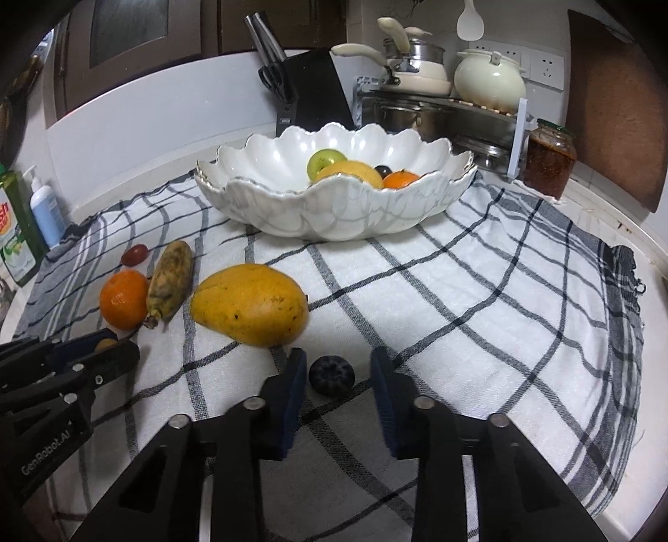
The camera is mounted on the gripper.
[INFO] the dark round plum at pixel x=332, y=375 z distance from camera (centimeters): 11.4
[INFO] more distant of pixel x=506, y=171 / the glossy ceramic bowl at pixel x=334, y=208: pixel x=506, y=171
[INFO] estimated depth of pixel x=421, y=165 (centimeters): 29.0
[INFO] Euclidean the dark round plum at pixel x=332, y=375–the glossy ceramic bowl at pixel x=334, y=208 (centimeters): 9.6
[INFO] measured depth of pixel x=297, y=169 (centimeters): 33.0
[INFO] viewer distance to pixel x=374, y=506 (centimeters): 8.0
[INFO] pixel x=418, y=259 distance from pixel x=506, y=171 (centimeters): 44.0
